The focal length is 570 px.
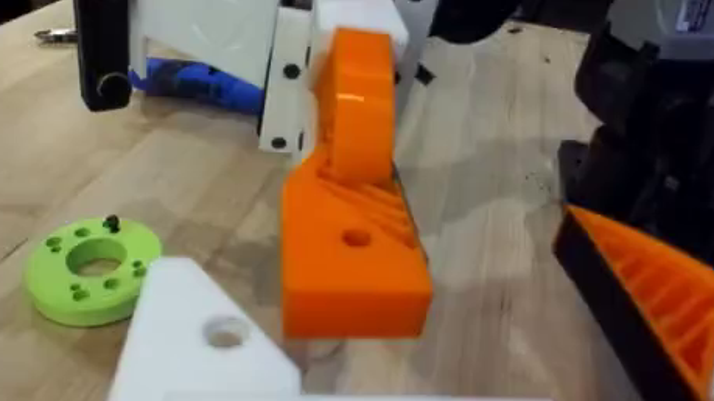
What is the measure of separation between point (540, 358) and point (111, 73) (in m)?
0.315

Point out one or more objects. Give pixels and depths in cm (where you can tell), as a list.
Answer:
- small dark screw [111, 226]: 37.8 cm
- flat green ring [92, 272]
- blue screwdriver [193, 81]: 56.1 cm

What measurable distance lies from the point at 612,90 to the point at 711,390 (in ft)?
1.098

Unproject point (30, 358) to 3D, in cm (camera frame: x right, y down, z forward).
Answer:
(-19.0, 9.2, 31.4)

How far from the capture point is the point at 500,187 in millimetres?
527

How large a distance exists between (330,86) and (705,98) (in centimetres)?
34.0

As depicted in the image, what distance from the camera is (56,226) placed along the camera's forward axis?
40.5 centimetres

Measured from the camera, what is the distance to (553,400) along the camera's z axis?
347 millimetres

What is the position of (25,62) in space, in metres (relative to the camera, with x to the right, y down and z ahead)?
(-0.381, -0.158, 0.615)

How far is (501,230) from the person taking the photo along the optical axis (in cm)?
47.5

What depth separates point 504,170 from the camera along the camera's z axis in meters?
0.553

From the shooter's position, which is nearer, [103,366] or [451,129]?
[103,366]

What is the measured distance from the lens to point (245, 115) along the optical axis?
1.890 ft

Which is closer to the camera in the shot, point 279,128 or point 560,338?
point 279,128

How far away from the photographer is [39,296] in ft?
1.074

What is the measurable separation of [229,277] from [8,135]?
280mm

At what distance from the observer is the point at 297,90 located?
262 mm
